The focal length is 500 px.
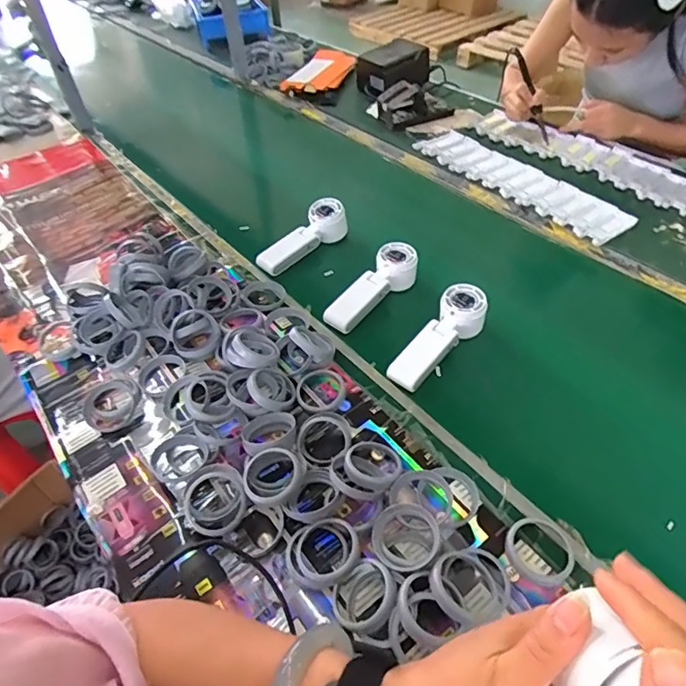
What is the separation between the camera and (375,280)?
0.716 meters

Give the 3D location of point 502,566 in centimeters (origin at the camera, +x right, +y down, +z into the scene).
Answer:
(14.5, 20.4, 45.5)

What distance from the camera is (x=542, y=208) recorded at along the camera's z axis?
2.759ft

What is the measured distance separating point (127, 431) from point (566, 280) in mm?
921

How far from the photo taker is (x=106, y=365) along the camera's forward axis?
0.658 metres

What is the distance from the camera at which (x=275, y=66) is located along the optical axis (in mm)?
1301

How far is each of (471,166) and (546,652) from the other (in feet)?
2.866

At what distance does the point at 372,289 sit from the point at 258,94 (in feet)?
3.001

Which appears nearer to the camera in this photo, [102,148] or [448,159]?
[448,159]

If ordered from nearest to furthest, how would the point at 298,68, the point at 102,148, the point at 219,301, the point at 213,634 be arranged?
the point at 213,634 < the point at 219,301 < the point at 102,148 < the point at 298,68

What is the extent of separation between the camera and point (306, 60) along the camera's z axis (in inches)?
53.27

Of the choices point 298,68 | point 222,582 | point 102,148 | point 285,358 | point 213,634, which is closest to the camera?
point 213,634

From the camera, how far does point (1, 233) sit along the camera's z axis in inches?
37.77

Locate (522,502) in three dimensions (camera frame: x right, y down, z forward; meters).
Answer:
(0.180, 0.160, 0.501)

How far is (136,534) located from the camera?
1.644 feet

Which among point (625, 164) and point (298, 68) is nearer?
point (625, 164)

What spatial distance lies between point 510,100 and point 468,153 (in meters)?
0.136

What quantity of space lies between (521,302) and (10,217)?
1.068 m

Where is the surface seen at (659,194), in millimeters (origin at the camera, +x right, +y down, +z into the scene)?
(540, -253, 853)

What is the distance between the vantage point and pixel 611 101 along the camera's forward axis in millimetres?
1005

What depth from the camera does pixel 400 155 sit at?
102.9cm

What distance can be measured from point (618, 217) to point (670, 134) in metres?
0.353

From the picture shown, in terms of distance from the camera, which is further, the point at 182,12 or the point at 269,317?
the point at 182,12
